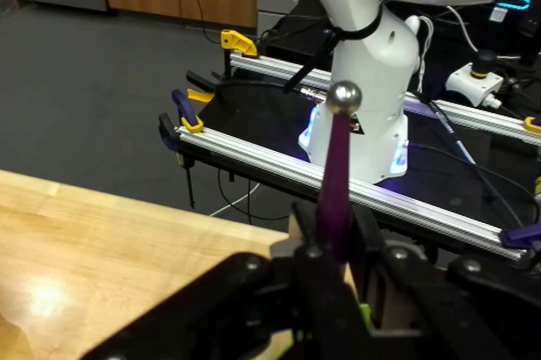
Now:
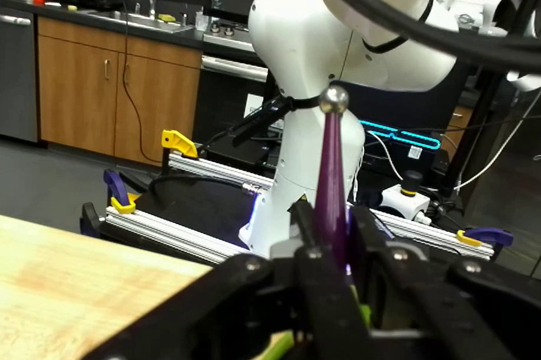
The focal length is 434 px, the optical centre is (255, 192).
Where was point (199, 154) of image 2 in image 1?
[259, 51]
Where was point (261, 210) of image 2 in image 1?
[317, 122]
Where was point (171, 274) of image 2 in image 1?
[228, 239]
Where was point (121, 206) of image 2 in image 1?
[190, 126]
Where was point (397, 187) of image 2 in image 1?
[467, 68]
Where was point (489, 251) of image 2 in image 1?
out of view
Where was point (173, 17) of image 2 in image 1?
out of view
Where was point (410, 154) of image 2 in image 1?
[492, 17]
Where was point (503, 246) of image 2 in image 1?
out of view
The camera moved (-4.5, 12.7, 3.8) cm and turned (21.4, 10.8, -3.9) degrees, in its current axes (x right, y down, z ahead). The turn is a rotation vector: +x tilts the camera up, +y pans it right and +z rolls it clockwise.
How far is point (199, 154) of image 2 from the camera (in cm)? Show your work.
In image 1: (259, 51)
Lens distortion: small
Corrected for the turn = (259, 51) rotated by (-21.4, -10.8, 3.9) degrees = (181, 215)
Parallax in y = 215 - 154 = 61 px
Pixels from centre = 215 - 192 = 23 px
Depth = (focal length · move down - pixels from centre · move ahead) / parallax = (434 · 12.7 - 23 · 3.8) / 61 = (5511.8 - 87.4) / 61 = 5424.4 / 61 = 88.9 cm
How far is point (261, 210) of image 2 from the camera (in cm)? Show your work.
In image 1: (317, 122)
Lens distortion: small
Corrected for the turn = (317, 122) rotated by (-21.4, -10.8, 3.9) degrees = (233, 288)
Parallax in y = 288 - 210 = 78 px
Pixels from centre = 288 - 192 = 96 px
Depth = (focal length · move down - pixels from centre · move ahead) / parallax = (434 · 12.7 - 96 · 3.8) / 78 = (5511.8 - 364.8) / 78 = 5147 / 78 = 66.0 cm
